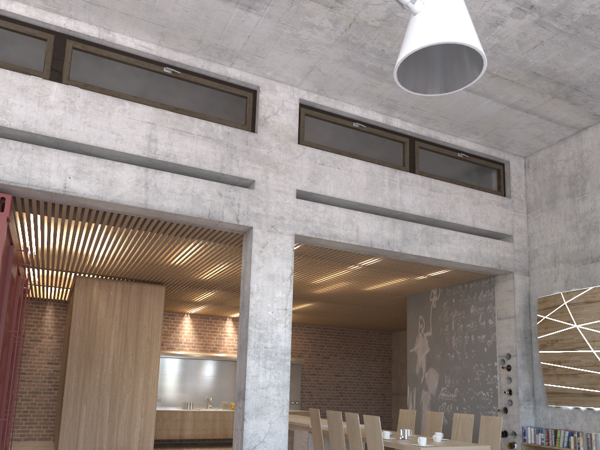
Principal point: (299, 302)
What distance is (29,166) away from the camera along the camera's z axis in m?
4.90

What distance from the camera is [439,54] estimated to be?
2423mm

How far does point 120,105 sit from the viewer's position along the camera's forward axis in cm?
537

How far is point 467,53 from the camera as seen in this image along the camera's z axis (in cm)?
241

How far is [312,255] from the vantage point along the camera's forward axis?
23.2 ft

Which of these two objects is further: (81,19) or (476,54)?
(81,19)

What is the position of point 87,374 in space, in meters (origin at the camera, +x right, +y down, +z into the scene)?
(-3.51, 1.19, 8.47)

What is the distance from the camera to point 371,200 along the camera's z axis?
663 cm

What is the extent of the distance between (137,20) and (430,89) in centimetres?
390

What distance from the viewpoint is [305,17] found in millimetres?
5153

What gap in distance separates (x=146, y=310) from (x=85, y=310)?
0.99 metres

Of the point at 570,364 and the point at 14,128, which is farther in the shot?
the point at 570,364

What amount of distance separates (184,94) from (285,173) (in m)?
1.43

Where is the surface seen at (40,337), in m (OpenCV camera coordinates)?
(-5.96, 0.80, 11.79)

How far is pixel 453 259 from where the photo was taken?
23.3 ft

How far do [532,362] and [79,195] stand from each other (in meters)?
6.41

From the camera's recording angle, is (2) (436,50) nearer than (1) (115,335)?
Yes

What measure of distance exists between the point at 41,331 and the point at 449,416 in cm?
913

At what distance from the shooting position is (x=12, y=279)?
20.1ft

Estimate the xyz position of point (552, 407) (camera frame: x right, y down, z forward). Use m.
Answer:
(3.52, 1.47, 7.16)

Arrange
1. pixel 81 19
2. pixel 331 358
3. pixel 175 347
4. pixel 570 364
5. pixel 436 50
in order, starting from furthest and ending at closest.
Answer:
pixel 331 358, pixel 175 347, pixel 570 364, pixel 81 19, pixel 436 50

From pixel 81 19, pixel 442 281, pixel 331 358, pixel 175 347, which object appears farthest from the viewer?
pixel 331 358

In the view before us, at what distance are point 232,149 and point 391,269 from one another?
3.08 m
